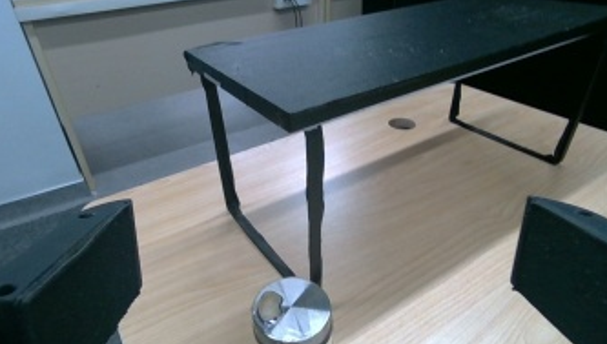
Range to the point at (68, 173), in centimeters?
169.9 centimeters, roughly.

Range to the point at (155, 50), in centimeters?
169.3 centimeters, roughly.

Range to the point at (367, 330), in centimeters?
44.3 centimeters, roughly.

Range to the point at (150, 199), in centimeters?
67.5 centimeters, roughly.

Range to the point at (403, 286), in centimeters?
50.0 centimeters, roughly.

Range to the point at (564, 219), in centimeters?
8.4 centimeters, roughly.

